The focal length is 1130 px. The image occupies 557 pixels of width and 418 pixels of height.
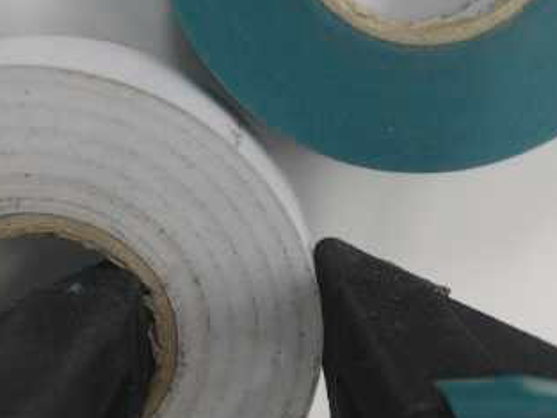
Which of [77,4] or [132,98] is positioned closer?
[132,98]

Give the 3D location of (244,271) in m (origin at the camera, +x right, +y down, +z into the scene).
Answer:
(-0.004, 0.008, 0.136)

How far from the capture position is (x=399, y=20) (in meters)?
0.150

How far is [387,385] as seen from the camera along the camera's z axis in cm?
10.6

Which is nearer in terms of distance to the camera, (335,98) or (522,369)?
(522,369)

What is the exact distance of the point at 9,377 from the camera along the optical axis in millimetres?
102

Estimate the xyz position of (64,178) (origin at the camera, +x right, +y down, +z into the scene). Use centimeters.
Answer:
(-2.5, -0.4, 13.0)

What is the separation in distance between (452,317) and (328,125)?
0.116ft

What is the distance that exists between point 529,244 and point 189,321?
0.060 metres

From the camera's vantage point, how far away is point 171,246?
134 mm

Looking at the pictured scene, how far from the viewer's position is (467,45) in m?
0.148

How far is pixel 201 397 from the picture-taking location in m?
0.141

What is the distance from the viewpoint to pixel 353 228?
172 millimetres

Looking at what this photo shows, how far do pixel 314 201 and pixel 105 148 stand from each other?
0.161 feet

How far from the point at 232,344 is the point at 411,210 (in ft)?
0.146

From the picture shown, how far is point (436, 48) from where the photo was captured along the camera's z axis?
0.148m

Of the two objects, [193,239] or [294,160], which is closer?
[193,239]
